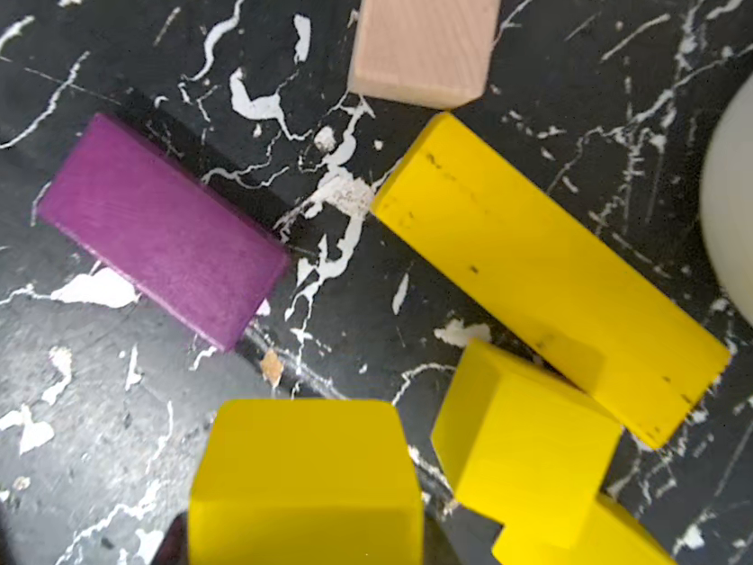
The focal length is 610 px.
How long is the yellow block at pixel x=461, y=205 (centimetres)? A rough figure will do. 9
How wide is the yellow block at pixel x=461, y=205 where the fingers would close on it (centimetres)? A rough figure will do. 3
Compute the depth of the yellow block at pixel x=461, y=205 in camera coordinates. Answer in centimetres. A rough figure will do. 15
